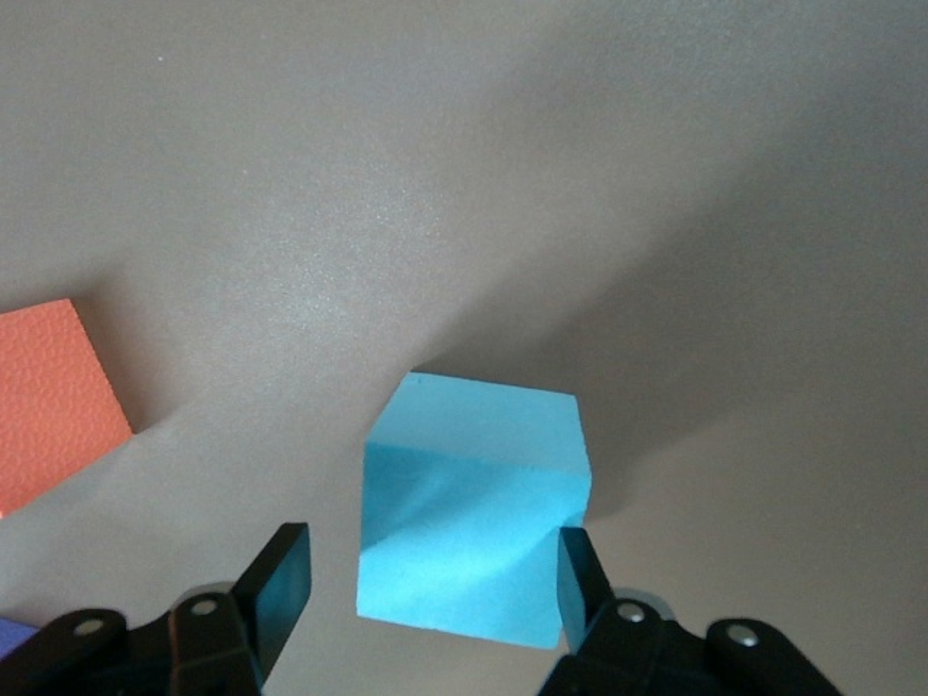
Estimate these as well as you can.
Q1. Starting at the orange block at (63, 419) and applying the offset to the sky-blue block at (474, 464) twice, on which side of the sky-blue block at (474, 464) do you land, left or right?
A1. right

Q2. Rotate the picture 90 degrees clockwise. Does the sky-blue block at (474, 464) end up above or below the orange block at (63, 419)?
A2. below

